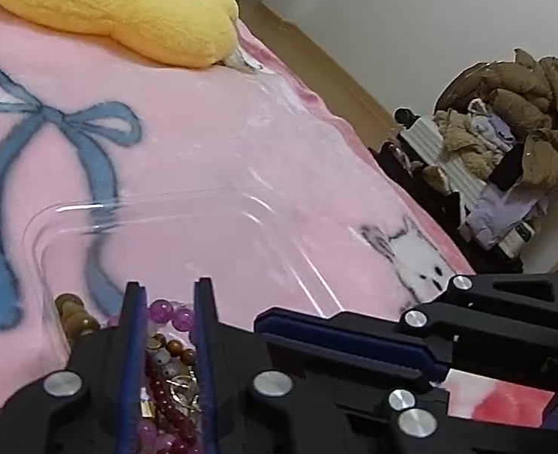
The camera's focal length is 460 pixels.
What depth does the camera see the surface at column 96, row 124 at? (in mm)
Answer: 272 millimetres
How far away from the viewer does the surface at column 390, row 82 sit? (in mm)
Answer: 2198 millimetres
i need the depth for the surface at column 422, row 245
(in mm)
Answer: 394 millimetres
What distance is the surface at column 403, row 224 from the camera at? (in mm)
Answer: 405 millimetres
